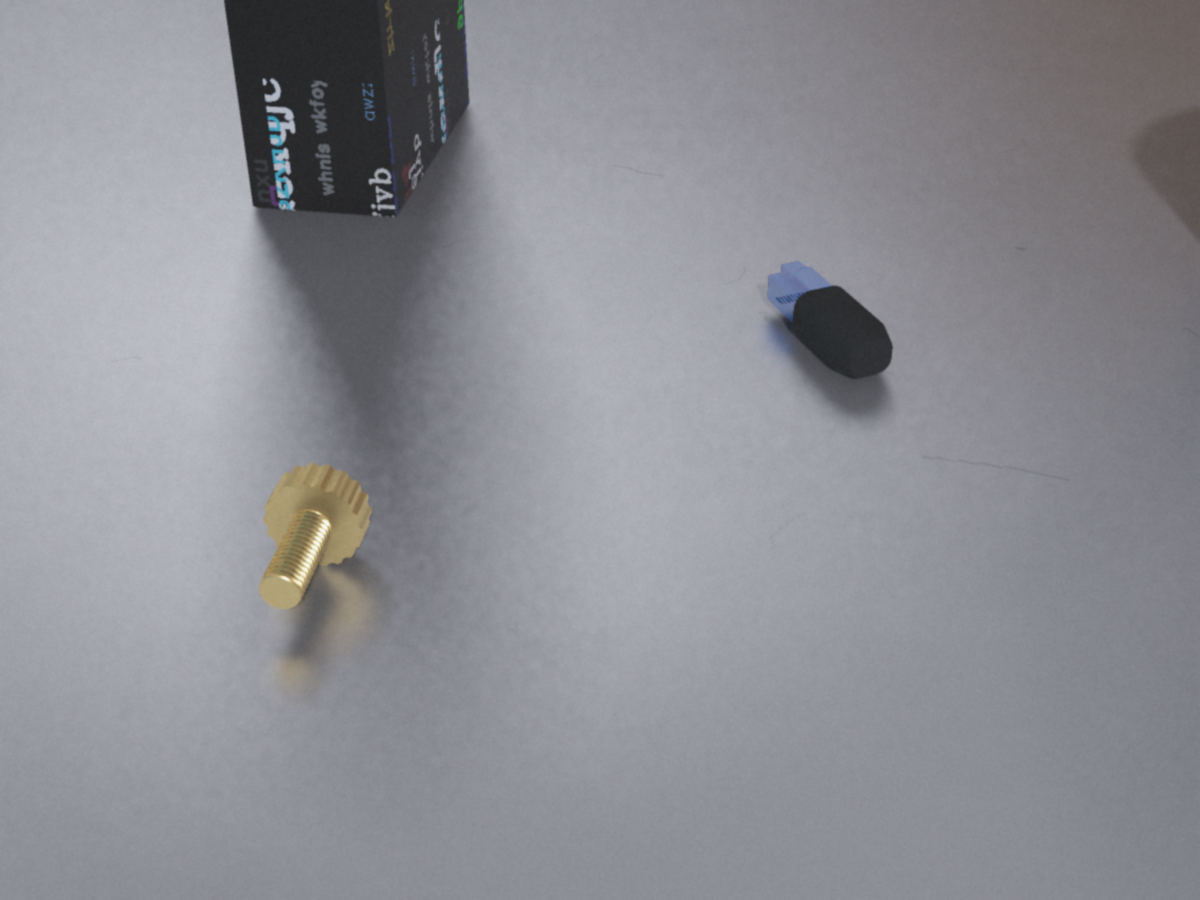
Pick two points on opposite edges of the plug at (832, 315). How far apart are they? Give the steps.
Physical span ≈ 1.5 cm
Edges: (808, 343), (850, 296)
Apparent span = √((850 − 808)² + (343 − 296)²) = 63 px
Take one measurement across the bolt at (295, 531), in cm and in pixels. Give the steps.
Physical span ≈ 1.7 cm
Edges: (264, 516), (345, 557)
Apparent span = √((345 − 264)² + (557 − 516)²) = 91 px
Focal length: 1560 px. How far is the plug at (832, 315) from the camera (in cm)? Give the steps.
Distance from the camera = focal length × physical span ÷ apparent span = 1560 × 1.5 ÷ 63 = 37.1 cm
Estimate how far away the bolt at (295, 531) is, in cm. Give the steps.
Distance from the camera = focal length × physical span ÷ apparent span = 1560 × 1.7 ÷ 91 = 29.1 cm
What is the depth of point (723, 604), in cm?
28.9
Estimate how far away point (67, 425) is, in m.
0.342
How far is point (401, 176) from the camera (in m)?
0.430
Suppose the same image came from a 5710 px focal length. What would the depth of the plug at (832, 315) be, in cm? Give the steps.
Distance from the camera = focal length × physical span ÷ apparent span = 5710 × 1.5 ÷ 63 = 136.0 cm
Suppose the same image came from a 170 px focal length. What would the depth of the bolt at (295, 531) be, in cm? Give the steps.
Distance from the camera = focal length × physical span ÷ apparent span = 170 × 1.7 ÷ 91 = 3.2 cm
